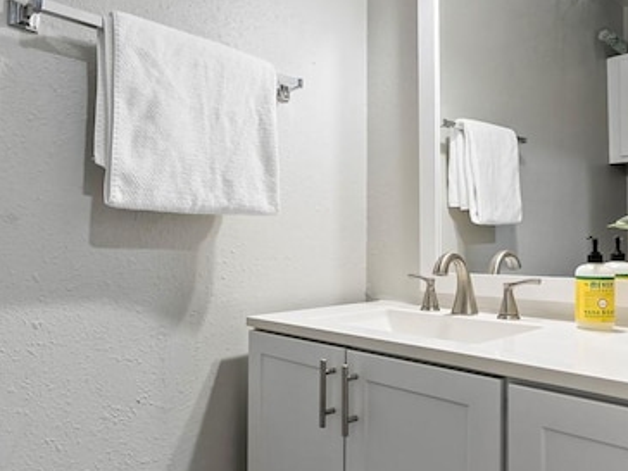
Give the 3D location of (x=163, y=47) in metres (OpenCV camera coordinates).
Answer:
(-0.29, -0.36, 1.11)

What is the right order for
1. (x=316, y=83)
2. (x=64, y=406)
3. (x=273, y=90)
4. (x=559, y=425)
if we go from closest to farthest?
(x=559, y=425) → (x=64, y=406) → (x=273, y=90) → (x=316, y=83)

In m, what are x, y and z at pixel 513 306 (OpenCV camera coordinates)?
(0.44, 0.16, 1.28)

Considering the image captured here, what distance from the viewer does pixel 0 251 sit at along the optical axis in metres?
1.00

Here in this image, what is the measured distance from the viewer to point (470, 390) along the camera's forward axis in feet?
2.82

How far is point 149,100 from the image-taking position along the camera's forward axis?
1.08 meters

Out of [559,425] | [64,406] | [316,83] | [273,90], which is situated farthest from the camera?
[316,83]

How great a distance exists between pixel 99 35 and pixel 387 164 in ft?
2.70

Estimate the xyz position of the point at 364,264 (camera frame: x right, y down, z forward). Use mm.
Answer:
(143, 84, 1651)

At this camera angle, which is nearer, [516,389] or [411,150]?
[516,389]

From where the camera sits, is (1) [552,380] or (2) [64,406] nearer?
(1) [552,380]

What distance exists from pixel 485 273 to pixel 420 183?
11.3 inches

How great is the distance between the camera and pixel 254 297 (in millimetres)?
1381

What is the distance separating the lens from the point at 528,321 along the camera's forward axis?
4.11 feet

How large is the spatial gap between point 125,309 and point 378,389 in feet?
1.74

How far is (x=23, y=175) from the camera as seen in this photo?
1027mm

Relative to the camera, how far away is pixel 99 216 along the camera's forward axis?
112cm

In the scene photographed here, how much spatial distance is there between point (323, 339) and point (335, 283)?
1.55 ft

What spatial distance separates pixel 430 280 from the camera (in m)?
1.40

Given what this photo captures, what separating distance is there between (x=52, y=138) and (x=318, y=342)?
621 mm

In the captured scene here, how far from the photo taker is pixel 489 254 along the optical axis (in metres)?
1.41

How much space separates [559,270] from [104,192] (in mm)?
958

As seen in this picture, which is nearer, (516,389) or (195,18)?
(516,389)
